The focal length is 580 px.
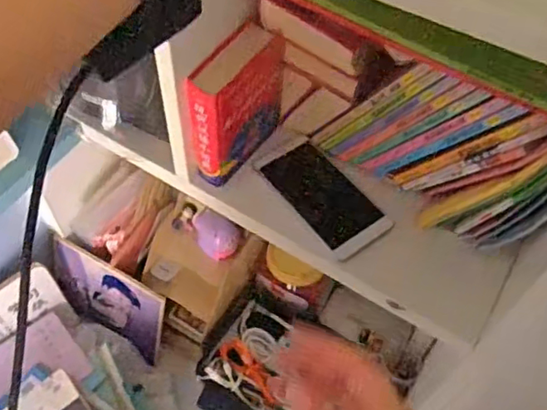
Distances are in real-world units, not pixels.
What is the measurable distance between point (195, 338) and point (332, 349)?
9.88 inches

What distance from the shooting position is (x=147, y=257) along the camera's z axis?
3.457ft

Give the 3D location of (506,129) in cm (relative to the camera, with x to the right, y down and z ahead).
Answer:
(18.9, -6.2, 48.8)

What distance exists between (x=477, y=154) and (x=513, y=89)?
0.079 meters

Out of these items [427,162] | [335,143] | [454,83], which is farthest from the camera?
[335,143]

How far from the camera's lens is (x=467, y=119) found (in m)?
0.510

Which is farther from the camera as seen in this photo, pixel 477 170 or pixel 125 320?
pixel 125 320

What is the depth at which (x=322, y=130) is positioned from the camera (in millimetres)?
636

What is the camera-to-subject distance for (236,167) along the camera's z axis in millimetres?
627

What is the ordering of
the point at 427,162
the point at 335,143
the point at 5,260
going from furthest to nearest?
the point at 5,260 → the point at 335,143 → the point at 427,162

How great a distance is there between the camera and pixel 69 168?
102.9 cm

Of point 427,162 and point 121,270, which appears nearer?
point 427,162

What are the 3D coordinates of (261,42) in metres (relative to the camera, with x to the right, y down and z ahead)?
(-0.012, -0.151, 0.543)

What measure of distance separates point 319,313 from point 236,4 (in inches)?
27.61

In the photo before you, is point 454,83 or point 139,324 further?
point 139,324

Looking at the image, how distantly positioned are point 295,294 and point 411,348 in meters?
0.224

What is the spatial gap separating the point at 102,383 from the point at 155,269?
215mm

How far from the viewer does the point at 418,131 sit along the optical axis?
555 mm

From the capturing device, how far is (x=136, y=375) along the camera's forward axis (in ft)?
3.535

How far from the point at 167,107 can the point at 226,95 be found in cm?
5.6

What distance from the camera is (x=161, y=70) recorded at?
505mm

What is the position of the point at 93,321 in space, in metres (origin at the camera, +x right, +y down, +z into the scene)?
(-0.346, 0.223, 1.102)

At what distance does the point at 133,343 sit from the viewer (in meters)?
1.082
